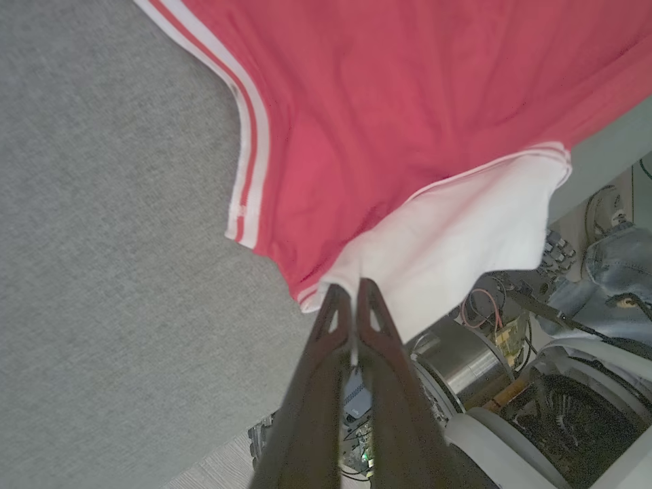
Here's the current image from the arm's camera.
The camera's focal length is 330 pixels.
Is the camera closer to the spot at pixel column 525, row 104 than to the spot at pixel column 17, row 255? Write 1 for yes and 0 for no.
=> 0
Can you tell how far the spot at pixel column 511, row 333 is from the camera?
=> ~692 mm.
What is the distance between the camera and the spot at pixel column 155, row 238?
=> ~172 mm.
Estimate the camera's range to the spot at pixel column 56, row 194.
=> ~153 mm.
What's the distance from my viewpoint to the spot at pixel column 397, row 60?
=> ~172 mm.
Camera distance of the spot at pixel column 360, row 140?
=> ~180 mm.
